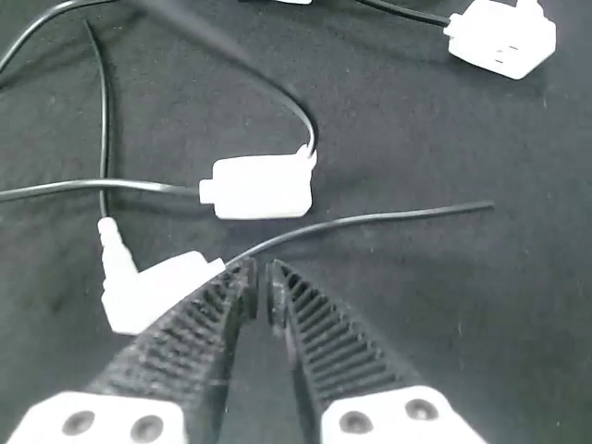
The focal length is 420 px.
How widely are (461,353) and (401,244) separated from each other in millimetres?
61

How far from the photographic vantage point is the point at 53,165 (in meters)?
0.233

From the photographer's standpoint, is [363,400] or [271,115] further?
[271,115]

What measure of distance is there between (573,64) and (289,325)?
0.812ft

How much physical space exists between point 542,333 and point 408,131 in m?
0.125

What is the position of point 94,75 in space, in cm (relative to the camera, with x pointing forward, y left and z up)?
(24.6, 11.4, 8.2)

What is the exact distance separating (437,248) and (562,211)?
2.84 inches

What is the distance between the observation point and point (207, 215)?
0.227 meters

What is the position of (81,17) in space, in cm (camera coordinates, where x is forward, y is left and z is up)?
(25.5, 12.6, 12.0)

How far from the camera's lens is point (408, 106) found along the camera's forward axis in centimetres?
24.2

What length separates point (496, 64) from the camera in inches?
9.46

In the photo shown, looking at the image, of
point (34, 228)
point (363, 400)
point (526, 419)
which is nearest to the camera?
point (363, 400)

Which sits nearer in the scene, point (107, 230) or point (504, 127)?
point (107, 230)

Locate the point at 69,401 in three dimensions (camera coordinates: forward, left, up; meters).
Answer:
(0.075, 0.039, -0.033)

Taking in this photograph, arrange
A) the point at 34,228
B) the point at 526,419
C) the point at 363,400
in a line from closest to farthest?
the point at 363,400 < the point at 526,419 < the point at 34,228

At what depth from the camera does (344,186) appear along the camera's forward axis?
23.1 centimetres

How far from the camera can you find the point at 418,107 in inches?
9.50

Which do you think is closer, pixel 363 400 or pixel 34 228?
pixel 363 400

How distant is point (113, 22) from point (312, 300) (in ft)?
0.744

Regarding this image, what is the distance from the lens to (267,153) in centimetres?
23.5

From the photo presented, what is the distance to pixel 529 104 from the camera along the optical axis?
0.242 metres

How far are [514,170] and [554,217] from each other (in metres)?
0.032

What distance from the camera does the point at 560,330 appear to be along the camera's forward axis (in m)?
0.213
